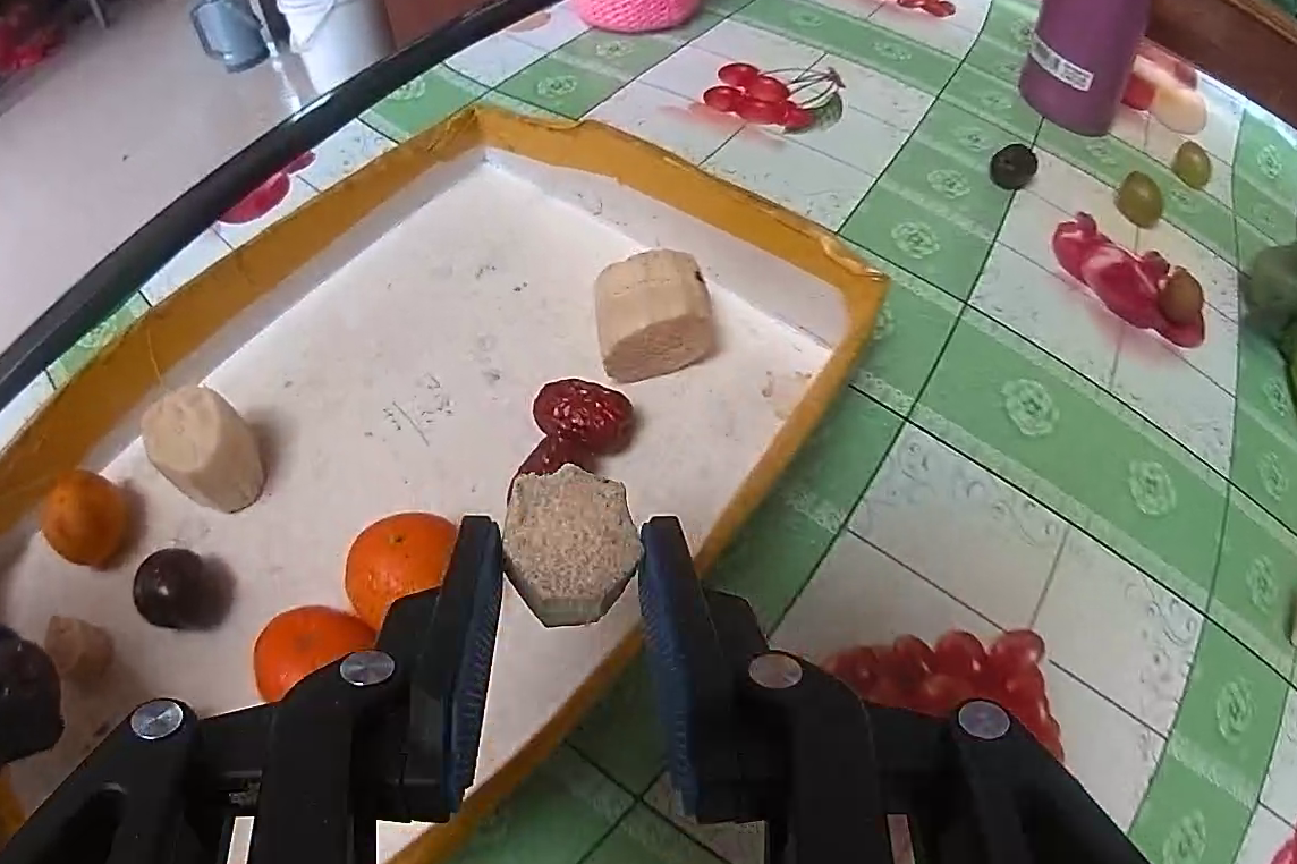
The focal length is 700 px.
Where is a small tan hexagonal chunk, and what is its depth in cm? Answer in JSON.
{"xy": [569, 533], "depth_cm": 11.3}
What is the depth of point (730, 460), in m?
0.202
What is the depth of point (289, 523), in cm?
20.4
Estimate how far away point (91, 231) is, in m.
1.621
